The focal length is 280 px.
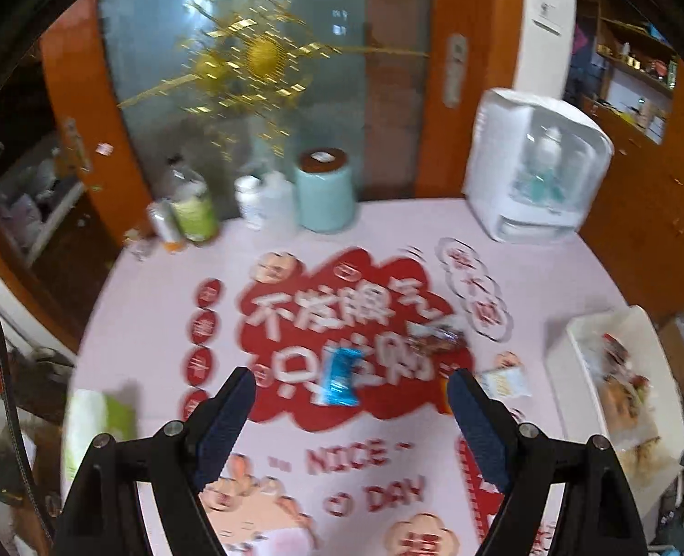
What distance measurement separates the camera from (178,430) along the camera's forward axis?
0.07 metres

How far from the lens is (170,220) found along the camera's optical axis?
18.48 inches

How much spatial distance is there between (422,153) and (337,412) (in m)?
0.52

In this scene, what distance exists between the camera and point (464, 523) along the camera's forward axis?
20.9cm

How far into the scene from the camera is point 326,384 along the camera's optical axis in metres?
0.32

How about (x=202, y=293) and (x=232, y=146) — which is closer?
(x=202, y=293)

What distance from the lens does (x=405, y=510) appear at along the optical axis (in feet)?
0.76

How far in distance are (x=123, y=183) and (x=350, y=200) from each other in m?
0.50

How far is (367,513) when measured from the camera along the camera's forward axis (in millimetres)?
232

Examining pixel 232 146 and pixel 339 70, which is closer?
pixel 339 70

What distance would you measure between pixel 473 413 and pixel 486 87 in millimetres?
602

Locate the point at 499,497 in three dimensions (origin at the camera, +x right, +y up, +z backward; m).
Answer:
(0.191, -0.262, -0.223)

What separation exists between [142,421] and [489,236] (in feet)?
2.30

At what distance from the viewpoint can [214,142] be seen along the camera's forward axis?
478 millimetres

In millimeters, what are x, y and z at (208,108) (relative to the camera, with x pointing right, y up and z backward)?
(-252, 325, -421)

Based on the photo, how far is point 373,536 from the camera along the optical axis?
0.21 m

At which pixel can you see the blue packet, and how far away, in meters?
(339,376), 0.327 meters

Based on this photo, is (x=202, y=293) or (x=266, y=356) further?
(x=202, y=293)
